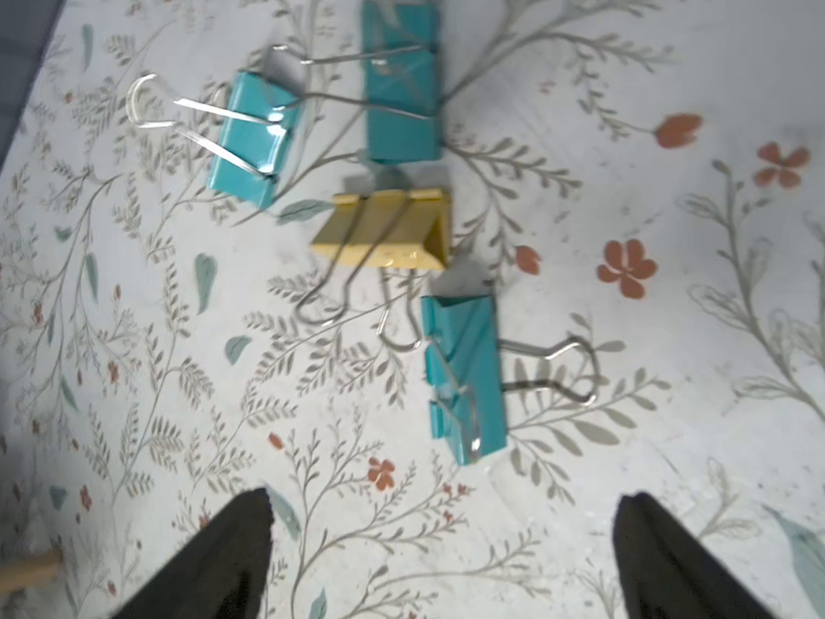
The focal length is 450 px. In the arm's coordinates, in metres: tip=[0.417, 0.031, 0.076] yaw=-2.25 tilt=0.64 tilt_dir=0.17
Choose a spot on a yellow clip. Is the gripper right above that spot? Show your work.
Yellow clip: at (387, 239)
Where the gripper would land: (547, 406)
Error right in the picture ~ -0.051 m
Error up in the picture ~ 0.052 m
Picture right, in the arm's axes = (cos(yaw), sin(yaw)) = (cos(-2.25), sin(-2.25)) = (-0.628, -0.778)
Picture up, in the arm's axes = (-sin(yaw), cos(yaw)) = (0.778, -0.628)
Move = error right * picture right + error up * picture up = -0.051 * (-0.628, -0.778) + 0.052 * (0.778, -0.628) = (0.072, 0.007) m
Goal = tip + move = (0.417, 0.031) + (0.072, 0.007) = (0.489, 0.038) m
Distance to move = sqrt(0.072**2 + 0.007**2) = 0.072 m
Lined up (within 0.02 m)? 0.072 >= 0.02, so no
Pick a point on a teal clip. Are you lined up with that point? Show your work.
Teal clip: at (460, 376)
Where the gripper would land: (547, 406)
Error right in the picture ~ -0.025 m
Error up in the picture ~ 0.011 m
Picture right, in the arm's axes = (cos(yaw), sin(yaw)) = (cos(-2.25), sin(-2.25)) = (-0.628, -0.778)
Picture up, in the arm's axes = (-sin(yaw), cos(yaw)) = (0.778, -0.628)
Move = error right * picture right + error up * picture up = -0.025 * (-0.628, -0.778) + 0.011 * (0.778, -0.628) = (0.024, 0.013) m
Goal = tip + move = (0.417, 0.031) + (0.024, 0.013) = (0.441, 0.044) m
Distance to move = sqrt(0.024**2 + 0.013**2) = 0.027 m
Lined up (within 0.02 m)? 0.027 >= 0.02, so no
